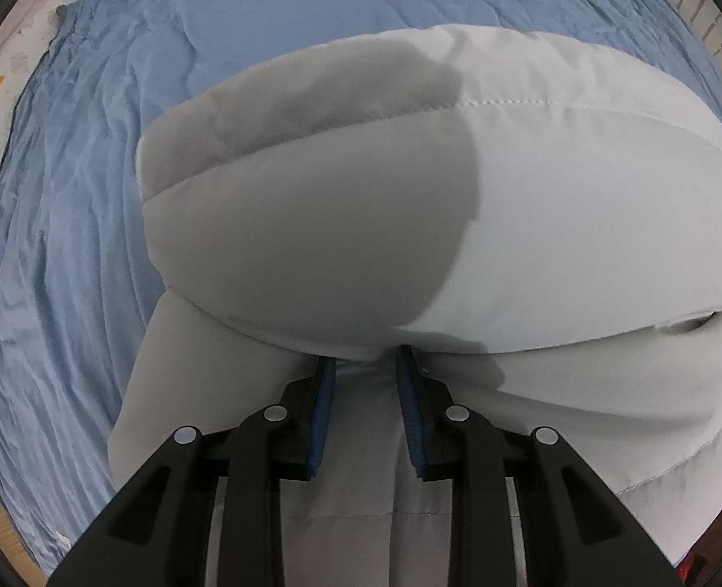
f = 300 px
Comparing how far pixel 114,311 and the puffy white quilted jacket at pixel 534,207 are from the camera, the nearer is the puffy white quilted jacket at pixel 534,207.
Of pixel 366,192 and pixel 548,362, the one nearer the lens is pixel 366,192.
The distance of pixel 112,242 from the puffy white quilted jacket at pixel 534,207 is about 11.8 in.
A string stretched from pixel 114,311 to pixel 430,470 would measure 10.5 in.
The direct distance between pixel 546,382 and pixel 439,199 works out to 3.1 in.
